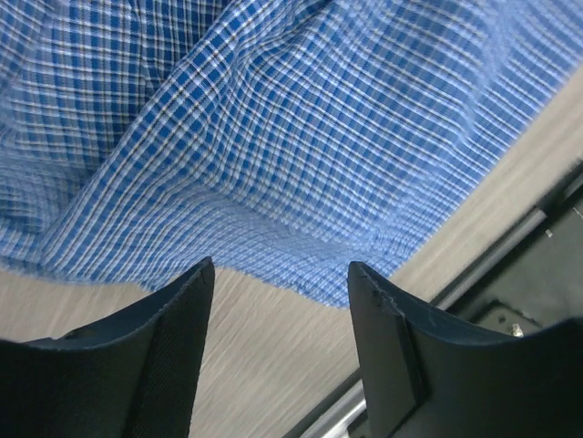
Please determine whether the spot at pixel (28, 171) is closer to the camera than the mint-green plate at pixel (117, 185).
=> not in view
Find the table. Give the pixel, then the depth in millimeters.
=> (264, 364), 295 mm
